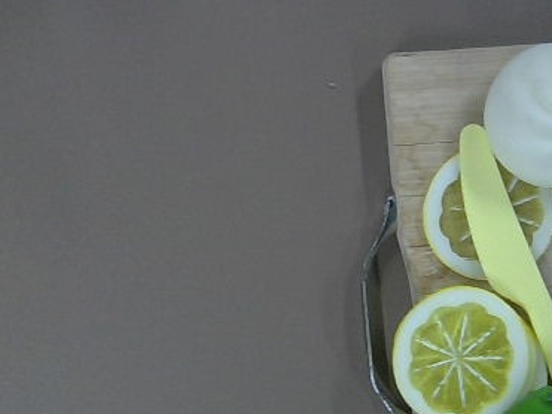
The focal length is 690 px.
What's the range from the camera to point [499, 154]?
I'd estimate 281 mm.
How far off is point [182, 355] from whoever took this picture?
About 320 mm from the camera.
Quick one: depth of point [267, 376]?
Roughly 318 mm.
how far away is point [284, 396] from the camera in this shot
318 mm from the camera.
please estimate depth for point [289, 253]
Maybe 317 mm.
